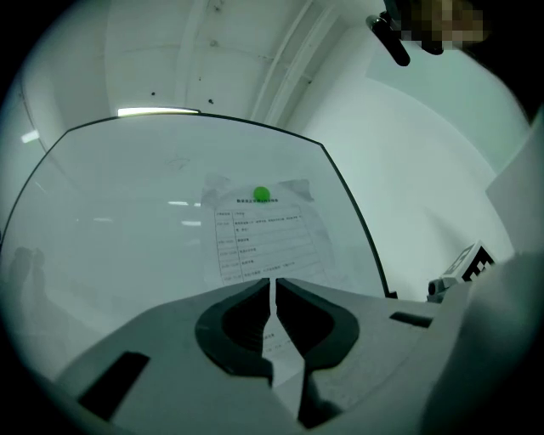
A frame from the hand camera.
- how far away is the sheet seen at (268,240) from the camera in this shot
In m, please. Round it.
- 0.19 m, roughly.
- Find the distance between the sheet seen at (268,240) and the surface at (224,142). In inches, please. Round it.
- I'd say 10 in.
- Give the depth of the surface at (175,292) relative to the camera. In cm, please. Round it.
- Approximately 12 cm.
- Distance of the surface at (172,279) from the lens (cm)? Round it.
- Close to 12 cm.
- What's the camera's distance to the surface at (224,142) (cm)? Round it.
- Roughly 28 cm from the viewpoint.
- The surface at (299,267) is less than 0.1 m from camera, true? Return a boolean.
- false
